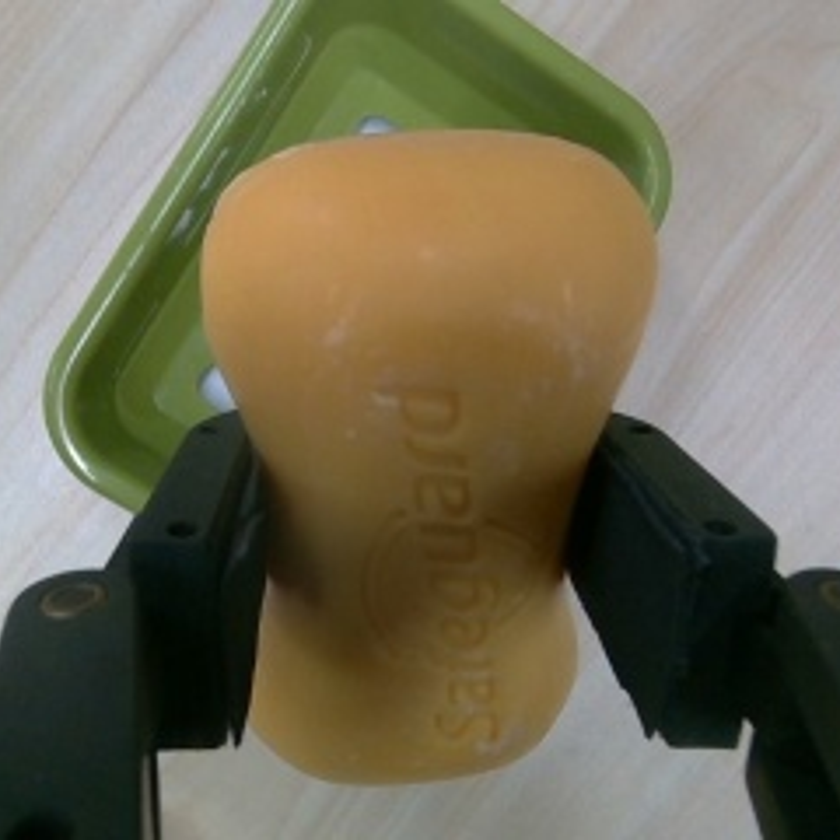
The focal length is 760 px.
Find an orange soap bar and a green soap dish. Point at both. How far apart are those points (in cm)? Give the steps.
Orange soap bar: at (432, 257), depth ≈ 7.2 cm
Green soap dish: at (355, 64), depth ≈ 17.9 cm
Difference across the image ≈ 6.9 cm
Depth difference = 17.9 - 7.2 = 10.7 cm
Distance = √(difference across the image² + depth difference²) = √(6.9² + 10.7²) = 12.7 cm
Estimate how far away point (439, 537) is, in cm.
8.3
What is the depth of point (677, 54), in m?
0.195
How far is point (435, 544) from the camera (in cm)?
8.4
